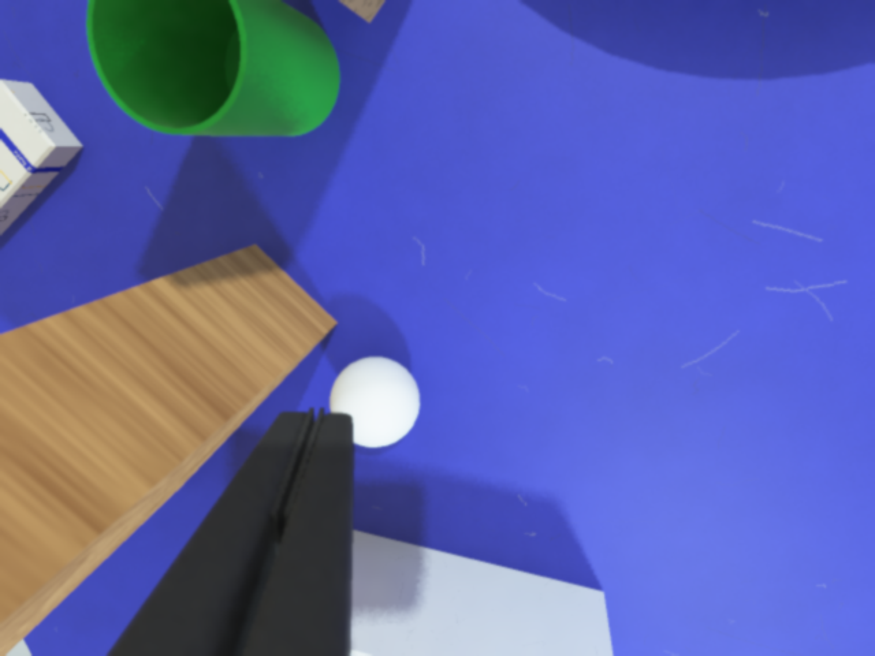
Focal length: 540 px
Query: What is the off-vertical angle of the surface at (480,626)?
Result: 0 degrees
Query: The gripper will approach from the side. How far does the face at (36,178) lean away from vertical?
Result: 1 degree
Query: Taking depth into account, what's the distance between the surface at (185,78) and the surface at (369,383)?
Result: 8.6 centimetres
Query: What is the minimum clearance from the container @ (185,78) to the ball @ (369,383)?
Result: 6.4 centimetres
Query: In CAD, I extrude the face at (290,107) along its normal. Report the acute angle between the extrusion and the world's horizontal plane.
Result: 1 degree
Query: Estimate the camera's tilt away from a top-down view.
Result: 21 degrees
